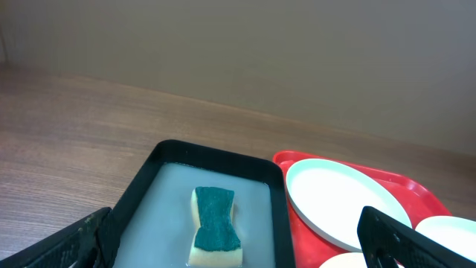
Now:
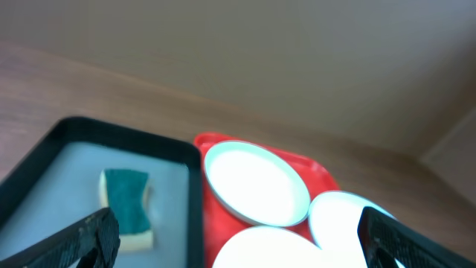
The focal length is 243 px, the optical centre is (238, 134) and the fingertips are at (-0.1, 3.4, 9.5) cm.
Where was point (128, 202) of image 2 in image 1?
[218, 219]
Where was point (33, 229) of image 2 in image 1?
[140, 244]
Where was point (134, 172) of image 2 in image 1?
[221, 189]
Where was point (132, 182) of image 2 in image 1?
[219, 199]
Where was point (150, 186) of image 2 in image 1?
[235, 204]
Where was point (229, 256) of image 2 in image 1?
out of view
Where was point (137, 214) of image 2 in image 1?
[227, 231]
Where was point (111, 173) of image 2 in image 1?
[201, 190]
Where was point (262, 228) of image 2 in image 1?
[358, 255]
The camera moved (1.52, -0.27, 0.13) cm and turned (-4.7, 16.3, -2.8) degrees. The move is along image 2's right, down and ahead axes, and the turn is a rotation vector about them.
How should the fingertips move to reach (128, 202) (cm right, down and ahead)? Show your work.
In image 1: (218, 219)
Lens distortion: small, but there's too little parallax to triangulate reliably
Depth by eye: about 25.3 cm
Right of the camera = (x - centre x) * depth / focal length = (128 - 238) * 25.3 / 243 = -11.5 cm
Down from the camera = (y - centre y) * depth / focal length = (202 - 134) * 25.3 / 243 = 7.1 cm
From the fingertips = (right, down, depth) - fingertips = (-11.5, 7.1, 25.3) - (-0.1, 3.4, 9.5) = (-11.4, 3.7, 15.8) cm
Between the fingers? no
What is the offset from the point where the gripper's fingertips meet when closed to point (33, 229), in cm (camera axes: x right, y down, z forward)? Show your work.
In image 1: (140, 244)
Lens distortion: small, but there's too little parallax to triangulate reliably
Depth by eye: about 22.2 cm
Right of the camera: about -19.0 cm
Down from the camera: about 8.8 cm
From the fingertips = (right, down, depth) - fingertips = (-19.0, 8.8, 22.2) - (-0.1, 3.4, 9.5) = (-18.9, 5.4, 12.7) cm
Between the fingers? no
